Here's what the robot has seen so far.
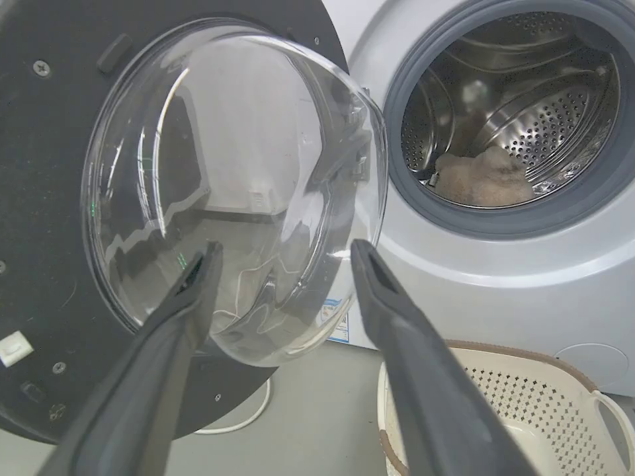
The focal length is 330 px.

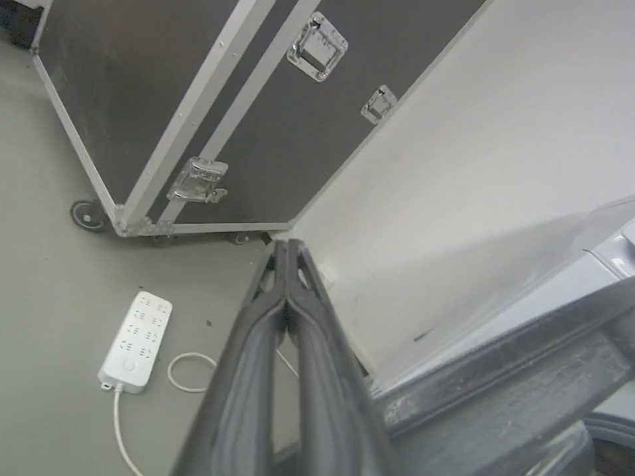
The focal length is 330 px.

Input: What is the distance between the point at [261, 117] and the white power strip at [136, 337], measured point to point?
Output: Approximately 60.6 cm.
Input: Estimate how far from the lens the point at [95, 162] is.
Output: Looks like 82.8 cm.
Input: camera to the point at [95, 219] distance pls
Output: Looks like 87.8 cm.
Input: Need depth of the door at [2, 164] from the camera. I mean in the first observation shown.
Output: 14.2 cm.
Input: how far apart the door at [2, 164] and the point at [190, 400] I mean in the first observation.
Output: roughly 24.1 cm
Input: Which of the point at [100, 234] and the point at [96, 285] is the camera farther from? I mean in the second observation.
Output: The point at [100, 234] lies farther out.
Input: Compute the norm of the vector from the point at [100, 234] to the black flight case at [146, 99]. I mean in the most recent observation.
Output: I'd say 42.4 cm.
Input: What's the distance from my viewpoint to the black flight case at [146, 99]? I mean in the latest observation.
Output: Approximately 71.5 cm.
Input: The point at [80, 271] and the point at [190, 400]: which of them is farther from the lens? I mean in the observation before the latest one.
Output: It would be the point at [190, 400].
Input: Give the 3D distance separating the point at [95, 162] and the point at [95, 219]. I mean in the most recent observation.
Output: 16.4 cm
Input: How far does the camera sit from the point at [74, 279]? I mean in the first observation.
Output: Close to 18.1 cm.
